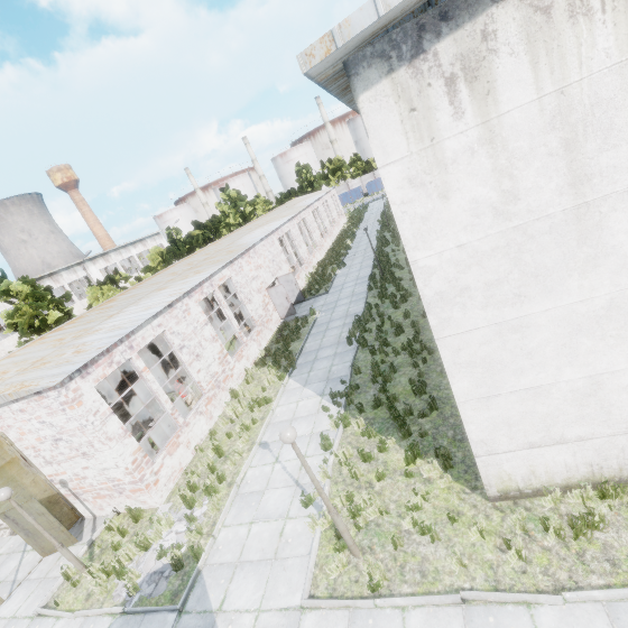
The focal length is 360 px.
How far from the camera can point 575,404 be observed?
5.69 meters

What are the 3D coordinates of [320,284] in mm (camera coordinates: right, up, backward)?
(515, 2191, -27101)

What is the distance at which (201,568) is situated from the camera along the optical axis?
8541 millimetres

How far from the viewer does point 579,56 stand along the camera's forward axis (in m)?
3.98

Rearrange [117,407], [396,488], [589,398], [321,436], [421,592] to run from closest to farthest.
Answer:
1. [589,398]
2. [421,592]
3. [396,488]
4. [321,436]
5. [117,407]

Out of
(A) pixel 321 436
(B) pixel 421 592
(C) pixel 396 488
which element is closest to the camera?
(B) pixel 421 592

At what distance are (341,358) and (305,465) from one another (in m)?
9.03

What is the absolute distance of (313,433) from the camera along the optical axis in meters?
11.4

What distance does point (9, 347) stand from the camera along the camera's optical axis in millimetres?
39756

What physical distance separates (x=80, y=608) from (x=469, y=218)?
12.6 m

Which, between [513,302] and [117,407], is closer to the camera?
[513,302]

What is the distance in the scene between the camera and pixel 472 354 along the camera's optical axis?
5.71 meters

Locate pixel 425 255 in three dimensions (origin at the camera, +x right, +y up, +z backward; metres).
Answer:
(1.64, 0.85, -5.22)

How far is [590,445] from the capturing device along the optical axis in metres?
5.96

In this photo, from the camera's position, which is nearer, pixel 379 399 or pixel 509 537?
pixel 509 537

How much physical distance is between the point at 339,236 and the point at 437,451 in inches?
1382

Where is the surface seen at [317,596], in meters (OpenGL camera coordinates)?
(0.08, -5.51, -6.78)

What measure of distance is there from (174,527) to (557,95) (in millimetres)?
12279

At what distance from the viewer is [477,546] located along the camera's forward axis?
6343 millimetres

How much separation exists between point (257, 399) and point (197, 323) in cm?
431

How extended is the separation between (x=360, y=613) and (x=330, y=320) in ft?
47.8

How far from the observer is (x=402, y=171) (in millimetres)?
4831

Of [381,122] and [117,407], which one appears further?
[117,407]
